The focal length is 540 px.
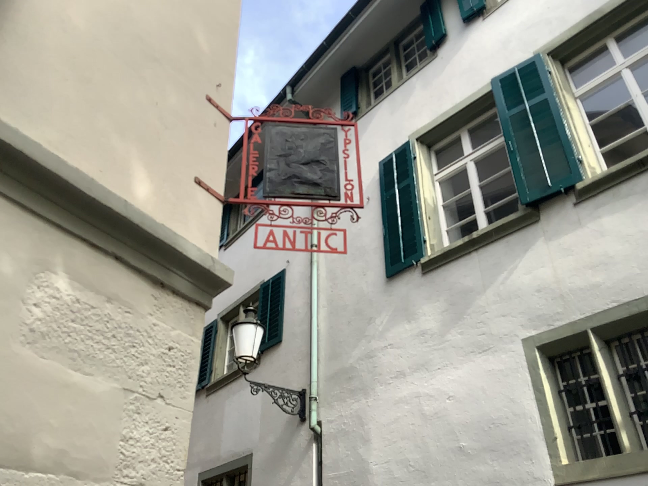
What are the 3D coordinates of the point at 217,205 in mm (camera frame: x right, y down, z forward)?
(-491, -186, 2615)

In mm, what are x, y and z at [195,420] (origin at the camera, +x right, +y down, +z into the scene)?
(-497, 709, 2160)

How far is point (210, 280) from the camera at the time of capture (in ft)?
7.66

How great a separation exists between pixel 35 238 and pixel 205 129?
1.21m

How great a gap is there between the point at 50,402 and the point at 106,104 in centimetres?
119

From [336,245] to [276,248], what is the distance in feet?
0.97

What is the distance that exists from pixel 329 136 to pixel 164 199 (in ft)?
3.32

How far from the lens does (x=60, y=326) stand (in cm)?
170

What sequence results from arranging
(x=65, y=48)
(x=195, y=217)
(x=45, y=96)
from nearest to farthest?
1. (x=45, y=96)
2. (x=65, y=48)
3. (x=195, y=217)

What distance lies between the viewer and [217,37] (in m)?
3.08

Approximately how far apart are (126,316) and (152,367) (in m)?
0.21

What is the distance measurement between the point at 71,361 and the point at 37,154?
667 mm

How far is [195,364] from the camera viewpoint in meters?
2.17

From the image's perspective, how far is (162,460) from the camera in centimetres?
188

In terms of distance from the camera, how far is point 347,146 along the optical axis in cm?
287

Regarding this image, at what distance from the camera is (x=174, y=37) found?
2.73m

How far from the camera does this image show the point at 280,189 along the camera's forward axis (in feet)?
8.89

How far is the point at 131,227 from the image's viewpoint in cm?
201

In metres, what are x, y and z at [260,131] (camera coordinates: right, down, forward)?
(-0.31, -0.60, 2.91)

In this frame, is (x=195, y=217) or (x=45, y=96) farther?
(x=195, y=217)

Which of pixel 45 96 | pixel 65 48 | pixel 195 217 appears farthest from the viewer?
pixel 195 217

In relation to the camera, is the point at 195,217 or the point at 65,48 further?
the point at 195,217
